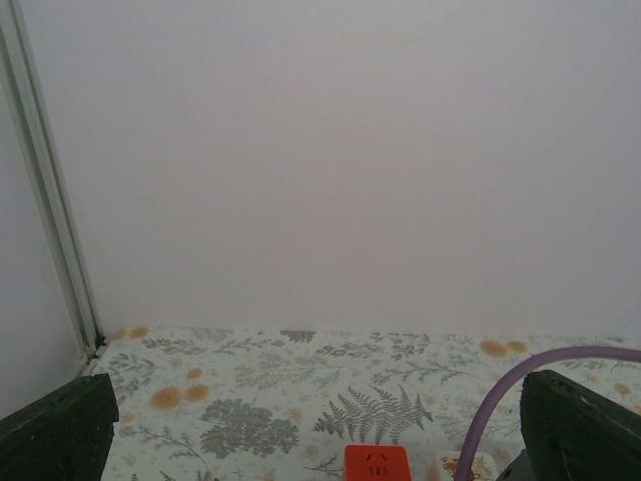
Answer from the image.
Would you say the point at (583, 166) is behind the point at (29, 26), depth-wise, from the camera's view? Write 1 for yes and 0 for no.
1
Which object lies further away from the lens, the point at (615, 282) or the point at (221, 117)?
I'd go with the point at (615, 282).
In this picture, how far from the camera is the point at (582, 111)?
The camera is 55.2 cm from the point at (582, 111).
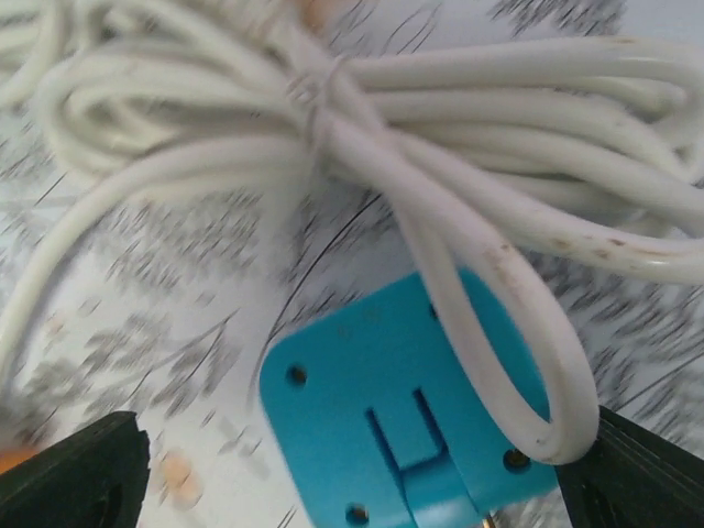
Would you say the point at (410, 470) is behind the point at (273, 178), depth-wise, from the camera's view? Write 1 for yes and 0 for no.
0
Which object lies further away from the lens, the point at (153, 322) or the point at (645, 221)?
I'd go with the point at (153, 322).
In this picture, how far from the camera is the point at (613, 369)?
The camera is 10.8 cm from the point at (613, 369).
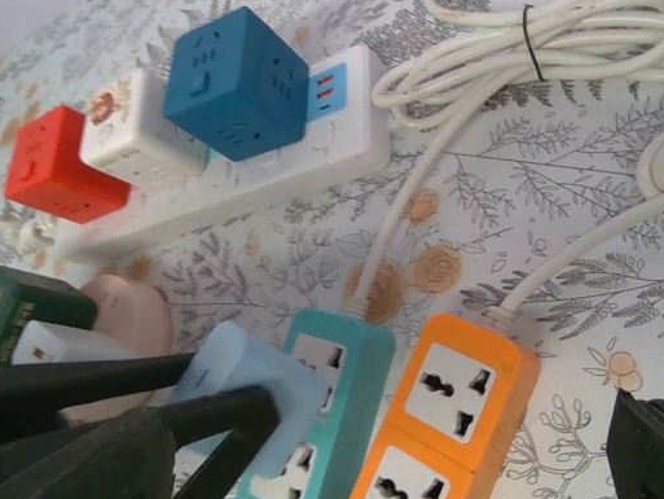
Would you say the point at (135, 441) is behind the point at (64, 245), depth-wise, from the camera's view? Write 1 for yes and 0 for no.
0
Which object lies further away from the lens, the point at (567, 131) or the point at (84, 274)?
I'd go with the point at (84, 274).
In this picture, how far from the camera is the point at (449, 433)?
The camera is 23.4 cm from the point at (449, 433).
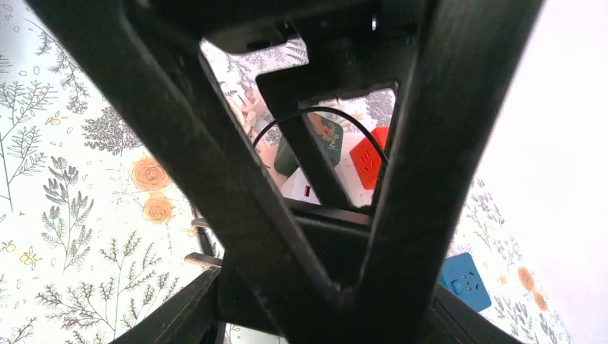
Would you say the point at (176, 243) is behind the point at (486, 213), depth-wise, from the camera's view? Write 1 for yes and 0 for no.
0
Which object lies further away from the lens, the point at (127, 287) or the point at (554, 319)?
I'd go with the point at (554, 319).
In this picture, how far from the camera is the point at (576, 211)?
The camera is 48.6 cm from the point at (576, 211).
